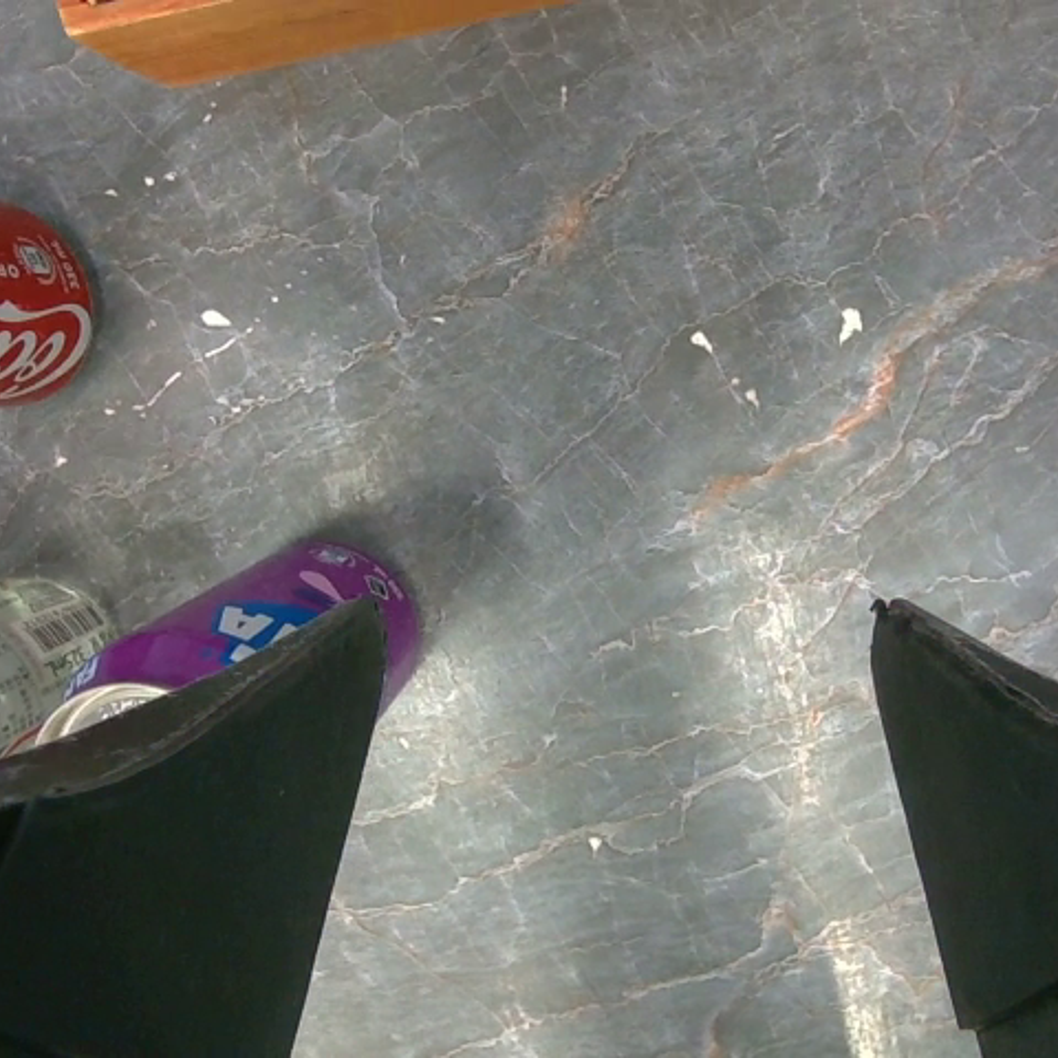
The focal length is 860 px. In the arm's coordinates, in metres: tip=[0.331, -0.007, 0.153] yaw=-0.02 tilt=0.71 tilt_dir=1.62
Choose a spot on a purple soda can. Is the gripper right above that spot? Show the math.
Purple soda can: pixel (294, 585)
Going straight down, the gripper lands at: (650, 505)
Gap right in the image ≈ -0.101 m
Gap up in the image ≈ -0.016 m
Image right, in the arm's axes = (cos(yaw), sin(yaw)) = (cos(-0.02), sin(-0.02)) = (1.000, -0.020)
Image up, in the arm's axes = (-sin(yaw), cos(yaw)) = (0.020, 1.000)
Move = gap right · image right + gap up · image up = -0.101 · (1.000, -0.020) + (-0.016) · (0.020, 1.000) = (-0.101, -0.014) m
Target = tip + move = (0.331, -0.007) + (-0.101, -0.014) = (0.230, -0.021) m
Length of the move = √((-0.101)² + (-0.014)²) = 0.102 m
Lined up (within 0.02 m)? 0.102 ≥ 0.02, so no
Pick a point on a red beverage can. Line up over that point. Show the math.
Red beverage can: pixel (9, 296)
Going straight down, the gripper lands at: (650, 505)
Gap right in the image ≈ -0.182 m
Gap up in the image ≈ 0.065 m
Image right, in the arm's axes = (cos(yaw), sin(yaw)) = (cos(-0.02), sin(-0.02)) = (1.000, -0.020)
Image up, in the arm's axes = (-sin(yaw), cos(yaw)) = (0.020, 1.000)
Move = gap right · image right + gap up · image up = -0.182 · (1.000, -0.020) + 0.065 · (0.020, 1.000) = (-0.181, 0.069) m
Target = tip + move = (0.331, -0.007) + (-0.181, 0.069) = (0.150, 0.062) m
Length of the move = √((-0.181)² + 0.069²) = 0.194 m
Lined up before the move (within 0.02 m)? 0.194 ≥ 0.02, so no
